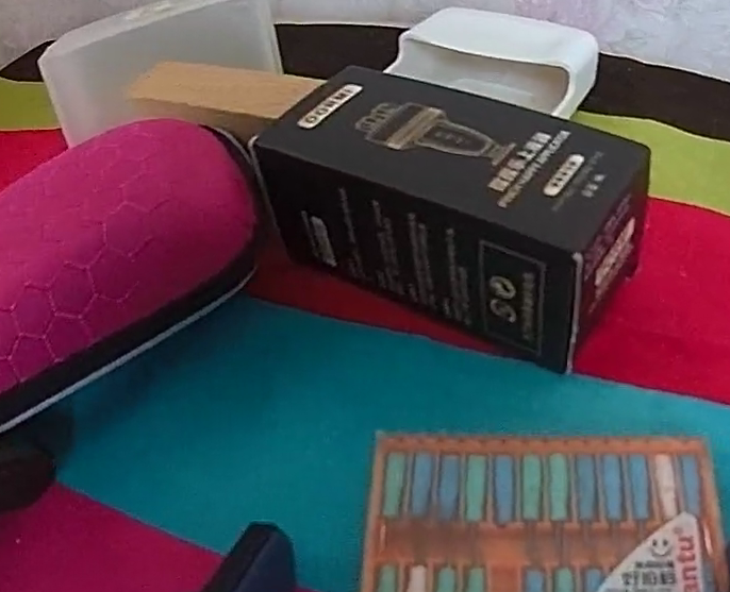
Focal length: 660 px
Is pixel column 176, row 20 or is pixel column 217, row 190 the farther one from the camera? Answer in JSON.
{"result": "pixel column 176, row 20"}
distance from camera to pixel column 497, row 67, in mm? Answer in JSON.
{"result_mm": 193}
Report the depth value at pixel column 595, row 361. (Unit: mm) Answer in JSON.
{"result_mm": 135}
